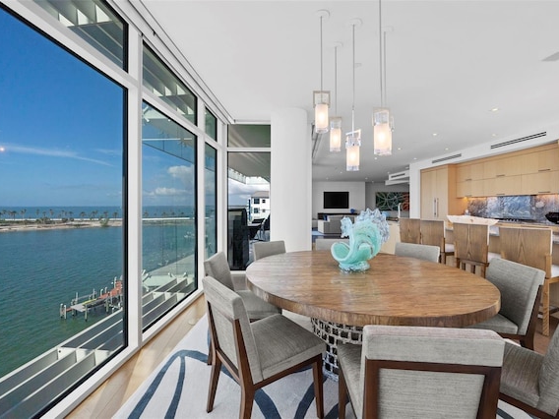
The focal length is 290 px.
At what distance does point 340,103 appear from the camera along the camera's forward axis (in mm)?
3927

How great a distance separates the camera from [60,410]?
1546 mm

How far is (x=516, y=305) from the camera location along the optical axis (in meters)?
1.74

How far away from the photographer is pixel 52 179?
1678 millimetres

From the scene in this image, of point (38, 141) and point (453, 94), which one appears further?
point (453, 94)

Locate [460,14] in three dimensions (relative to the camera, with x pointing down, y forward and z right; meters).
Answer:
(-1.42, 2.14, 1.31)

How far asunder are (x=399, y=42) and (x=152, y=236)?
283 centimetres

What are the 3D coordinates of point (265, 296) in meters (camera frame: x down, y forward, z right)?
(0.44, 1.44, -0.07)

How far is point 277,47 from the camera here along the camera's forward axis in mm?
2528

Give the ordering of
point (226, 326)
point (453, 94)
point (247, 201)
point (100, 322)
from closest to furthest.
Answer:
point (226, 326) < point (100, 322) < point (453, 94) < point (247, 201)

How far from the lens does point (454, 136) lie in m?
5.93

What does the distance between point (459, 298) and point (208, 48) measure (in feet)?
8.69

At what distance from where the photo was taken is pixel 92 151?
1.97 m

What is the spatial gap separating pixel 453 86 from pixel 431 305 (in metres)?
3.17

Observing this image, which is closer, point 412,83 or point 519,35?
point 519,35

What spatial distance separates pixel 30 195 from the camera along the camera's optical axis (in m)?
1.54

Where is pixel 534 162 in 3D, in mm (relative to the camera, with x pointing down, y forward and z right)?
(-931, 5932, 5085)

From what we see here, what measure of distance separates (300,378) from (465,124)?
5108 mm

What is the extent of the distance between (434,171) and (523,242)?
6.59 meters

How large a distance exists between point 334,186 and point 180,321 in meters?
13.4

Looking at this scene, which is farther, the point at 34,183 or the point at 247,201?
the point at 247,201

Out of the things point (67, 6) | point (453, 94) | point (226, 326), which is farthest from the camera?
point (453, 94)

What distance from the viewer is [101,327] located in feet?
6.76
